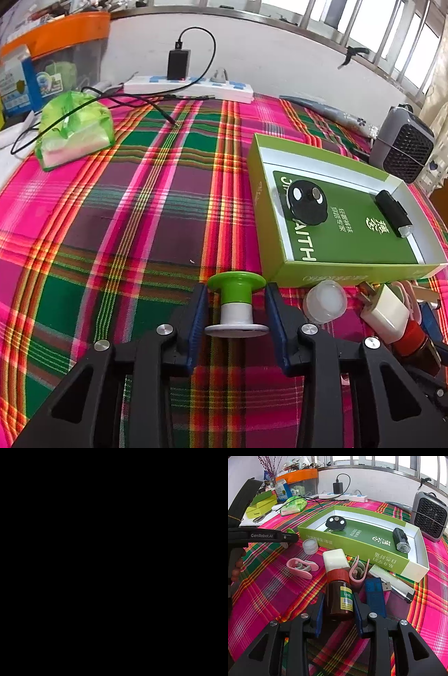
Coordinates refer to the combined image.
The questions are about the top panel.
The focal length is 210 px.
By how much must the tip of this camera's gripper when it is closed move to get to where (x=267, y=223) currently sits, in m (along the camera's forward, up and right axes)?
(0.010, 0.041, 0.022)

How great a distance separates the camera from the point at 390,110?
0.223 metres

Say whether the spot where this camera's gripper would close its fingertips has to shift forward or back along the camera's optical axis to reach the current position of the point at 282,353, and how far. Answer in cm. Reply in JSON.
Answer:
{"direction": "back", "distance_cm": 6.1}

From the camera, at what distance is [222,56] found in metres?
0.442

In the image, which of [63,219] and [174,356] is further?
[63,219]

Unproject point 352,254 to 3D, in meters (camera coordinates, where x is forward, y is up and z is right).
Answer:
(0.164, -0.026, 0.115)

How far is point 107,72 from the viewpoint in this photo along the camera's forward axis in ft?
1.392

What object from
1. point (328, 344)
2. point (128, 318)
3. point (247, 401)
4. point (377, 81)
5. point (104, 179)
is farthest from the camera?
point (377, 81)

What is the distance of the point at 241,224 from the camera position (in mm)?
166

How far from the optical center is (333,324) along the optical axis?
0.403ft

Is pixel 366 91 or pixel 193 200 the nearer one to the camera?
pixel 193 200

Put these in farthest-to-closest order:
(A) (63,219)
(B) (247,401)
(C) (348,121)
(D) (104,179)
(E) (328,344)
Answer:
(C) (348,121) > (D) (104,179) > (A) (63,219) > (B) (247,401) > (E) (328,344)

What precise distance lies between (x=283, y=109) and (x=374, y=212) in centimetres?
29.8

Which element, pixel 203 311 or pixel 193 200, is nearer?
pixel 203 311

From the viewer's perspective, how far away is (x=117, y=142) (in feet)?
0.703

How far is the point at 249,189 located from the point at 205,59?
1.603 ft

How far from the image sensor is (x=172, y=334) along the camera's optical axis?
0.236 ft

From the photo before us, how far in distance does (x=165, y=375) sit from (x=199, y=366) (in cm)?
4.8

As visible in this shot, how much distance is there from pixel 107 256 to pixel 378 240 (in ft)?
0.824

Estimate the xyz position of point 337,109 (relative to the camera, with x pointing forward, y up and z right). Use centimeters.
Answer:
(39.4, 27.2, 26.1)

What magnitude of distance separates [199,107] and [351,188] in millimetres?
257

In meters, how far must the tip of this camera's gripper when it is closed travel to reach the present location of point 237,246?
0.034

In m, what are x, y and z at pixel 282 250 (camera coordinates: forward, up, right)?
(0.111, -0.015, 0.031)

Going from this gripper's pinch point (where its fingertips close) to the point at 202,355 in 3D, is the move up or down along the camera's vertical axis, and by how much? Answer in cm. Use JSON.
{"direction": "down", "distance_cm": 3.2}

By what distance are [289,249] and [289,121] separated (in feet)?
0.949

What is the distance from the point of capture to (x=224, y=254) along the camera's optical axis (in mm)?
146

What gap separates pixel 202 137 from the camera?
0.784ft
